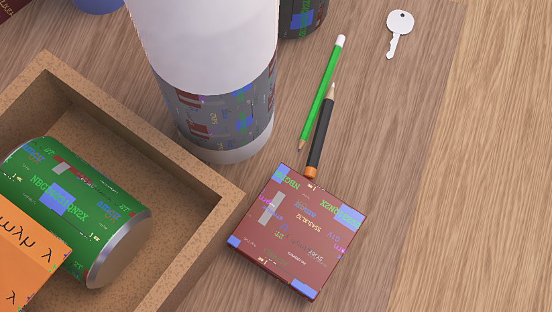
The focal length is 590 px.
Of the can near [75, 207] and the pencil near [319, 135], the more remote from the camera is the pencil.
The distance from pixel [90, 161] to the pencil near [319, 135] is 7.9 inches.
The box near [296, 231] and the can near [75, 207] are 6.7 inches apart.
The real-world distance between pixel [253, 296] and pixel [170, 91] is approximately 7.6 inches.
